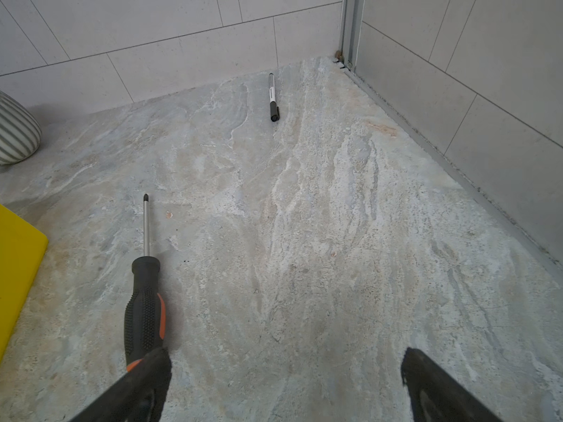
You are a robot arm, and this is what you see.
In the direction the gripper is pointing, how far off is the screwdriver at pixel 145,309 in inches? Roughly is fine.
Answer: 3 inches
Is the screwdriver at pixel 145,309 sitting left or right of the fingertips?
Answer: left
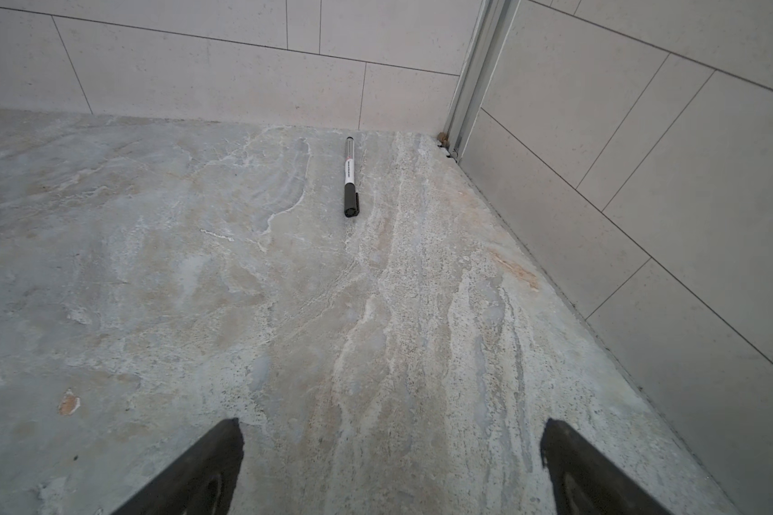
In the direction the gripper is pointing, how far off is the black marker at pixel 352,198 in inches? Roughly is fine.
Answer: 9 inches
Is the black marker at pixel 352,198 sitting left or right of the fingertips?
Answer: left
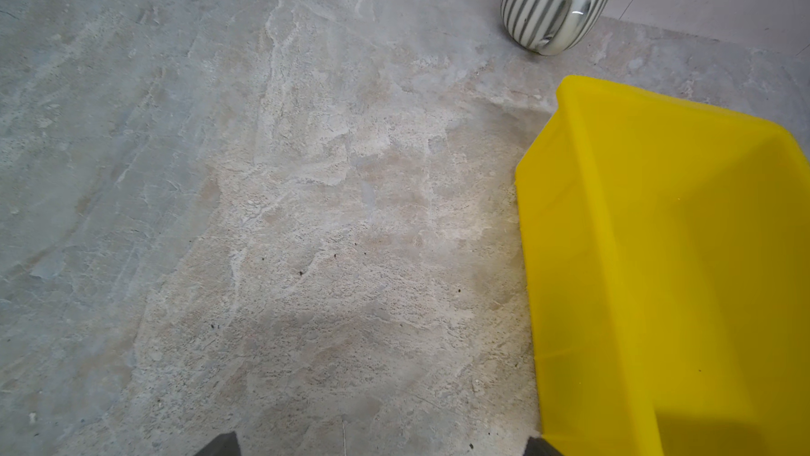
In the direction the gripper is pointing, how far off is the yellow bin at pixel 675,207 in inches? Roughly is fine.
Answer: 8 inches
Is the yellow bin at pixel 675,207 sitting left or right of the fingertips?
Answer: right
